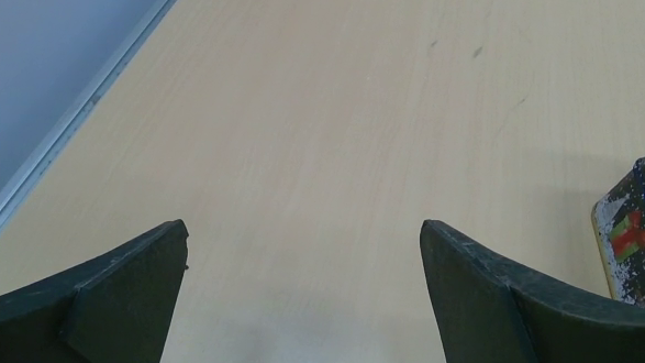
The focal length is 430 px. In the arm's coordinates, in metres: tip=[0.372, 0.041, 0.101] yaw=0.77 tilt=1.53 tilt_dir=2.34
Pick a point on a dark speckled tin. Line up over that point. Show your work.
Dark speckled tin: pixel (631, 219)
Where the gripper would land: (312, 315)
Offset right in the image ≈ 0.159 m
Offset up in the image ≈ 0.035 m
Image right, in the arm's axes = (cos(yaw), sin(yaw)) = (cos(0.77), sin(0.77)) = (0.718, 0.696)
Image up, in the arm's axes = (-sin(yaw), cos(yaw)) = (-0.696, 0.718)
Move = offset right × image right + offset up × image up = 0.159 × (0.718, 0.696) + 0.035 × (-0.696, 0.718) = (0.090, 0.136) m
Target = tip + move = (0.372, 0.041) + (0.090, 0.136) = (0.462, 0.177) m
Length of the move = √(0.090² + 0.136²) = 0.163 m
Lined up already (within 0.02 m)? 0.163 ≥ 0.02, so no
